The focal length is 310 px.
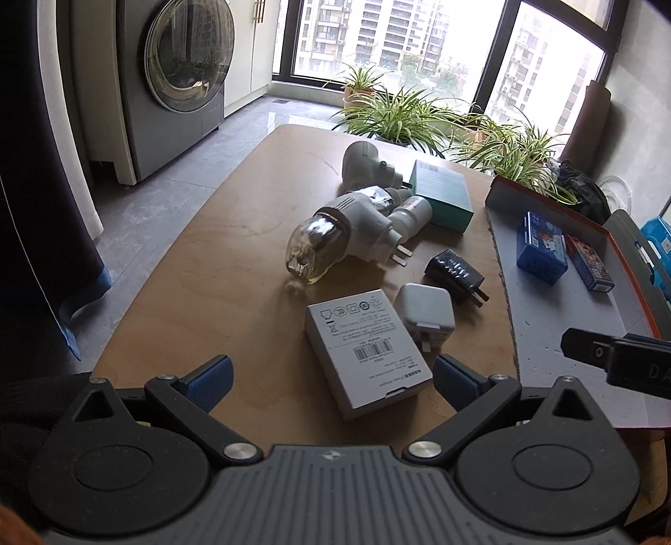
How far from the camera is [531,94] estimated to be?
1369 mm

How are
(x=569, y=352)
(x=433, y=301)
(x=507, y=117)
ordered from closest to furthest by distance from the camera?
(x=569, y=352) < (x=433, y=301) < (x=507, y=117)

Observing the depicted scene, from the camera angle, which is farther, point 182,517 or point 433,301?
point 433,301

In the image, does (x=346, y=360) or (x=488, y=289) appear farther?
(x=488, y=289)

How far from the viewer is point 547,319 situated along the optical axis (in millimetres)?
267

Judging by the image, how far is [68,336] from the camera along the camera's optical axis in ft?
1.508

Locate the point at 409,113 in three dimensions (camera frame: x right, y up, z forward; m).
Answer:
(0.290, 0.669, 1.061)

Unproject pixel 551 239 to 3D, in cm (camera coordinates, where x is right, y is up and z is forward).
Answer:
(26.0, 5.6, 30.7)

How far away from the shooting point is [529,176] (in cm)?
108.0

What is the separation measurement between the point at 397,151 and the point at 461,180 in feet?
0.458

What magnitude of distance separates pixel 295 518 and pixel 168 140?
1.213 m

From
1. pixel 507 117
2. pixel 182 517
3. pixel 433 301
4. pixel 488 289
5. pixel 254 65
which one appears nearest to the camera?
pixel 182 517

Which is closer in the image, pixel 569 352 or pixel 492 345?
pixel 569 352

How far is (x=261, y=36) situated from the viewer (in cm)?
124.8

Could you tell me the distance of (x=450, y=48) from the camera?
134.6cm

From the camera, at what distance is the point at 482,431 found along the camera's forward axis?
2.66 inches

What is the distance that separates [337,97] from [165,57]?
1.193 meters

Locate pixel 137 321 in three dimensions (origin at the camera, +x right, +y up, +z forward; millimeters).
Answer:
(-150, -27, 202)

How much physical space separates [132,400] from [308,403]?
12.6 cm

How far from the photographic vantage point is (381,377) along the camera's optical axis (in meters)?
0.179

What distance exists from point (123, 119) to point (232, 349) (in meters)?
0.948

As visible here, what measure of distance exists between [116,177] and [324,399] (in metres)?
1.130

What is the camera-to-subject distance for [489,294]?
10.98 inches
